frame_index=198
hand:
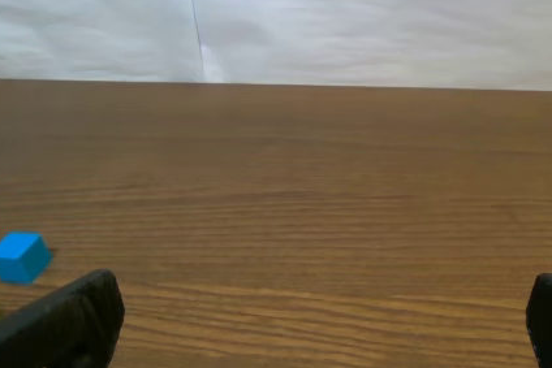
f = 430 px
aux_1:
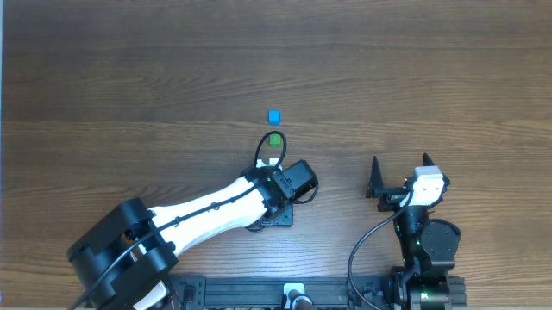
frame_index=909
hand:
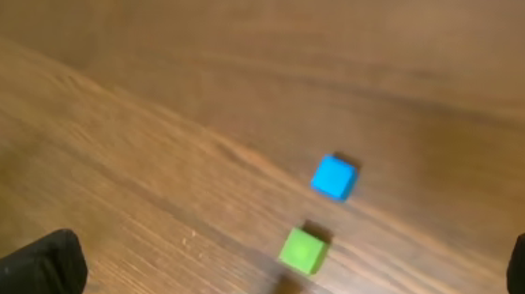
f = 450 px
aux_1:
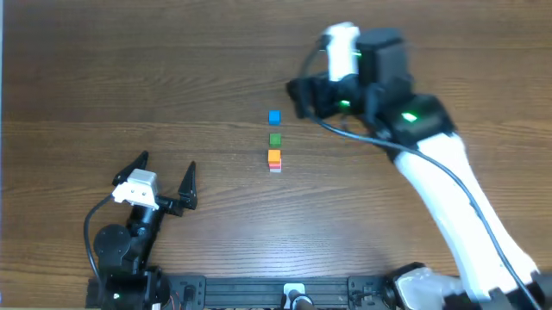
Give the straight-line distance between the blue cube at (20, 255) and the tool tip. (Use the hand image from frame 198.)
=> ~12.2 in.
